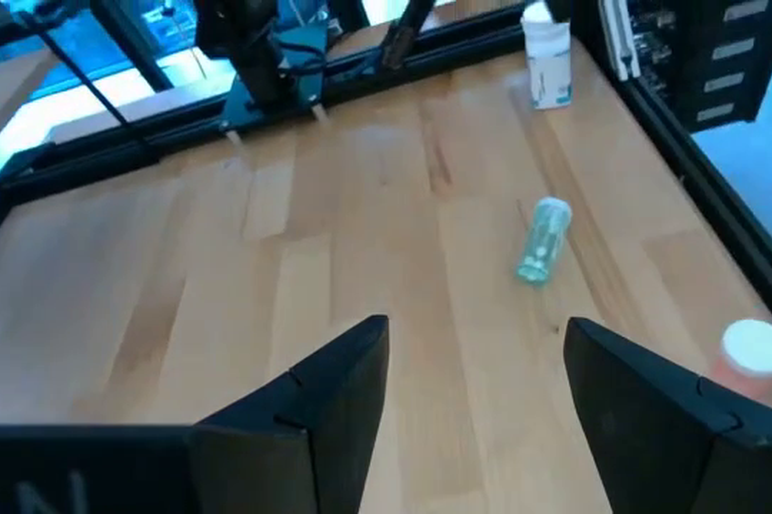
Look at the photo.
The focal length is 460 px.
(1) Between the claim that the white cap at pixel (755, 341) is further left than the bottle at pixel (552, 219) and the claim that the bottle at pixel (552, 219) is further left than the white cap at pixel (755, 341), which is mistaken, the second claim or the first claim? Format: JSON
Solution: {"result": "the first claim"}
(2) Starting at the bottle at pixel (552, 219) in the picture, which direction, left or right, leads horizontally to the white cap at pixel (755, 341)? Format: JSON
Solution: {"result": "right"}
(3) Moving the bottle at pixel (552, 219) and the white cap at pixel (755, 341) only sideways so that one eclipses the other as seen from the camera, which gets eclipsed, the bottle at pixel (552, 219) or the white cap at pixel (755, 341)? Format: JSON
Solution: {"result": "the bottle"}
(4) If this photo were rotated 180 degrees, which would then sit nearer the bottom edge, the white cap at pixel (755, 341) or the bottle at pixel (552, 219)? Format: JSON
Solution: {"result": "the bottle"}
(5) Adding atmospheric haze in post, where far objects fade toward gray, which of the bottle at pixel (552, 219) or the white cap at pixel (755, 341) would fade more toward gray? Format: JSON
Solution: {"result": "the bottle"}
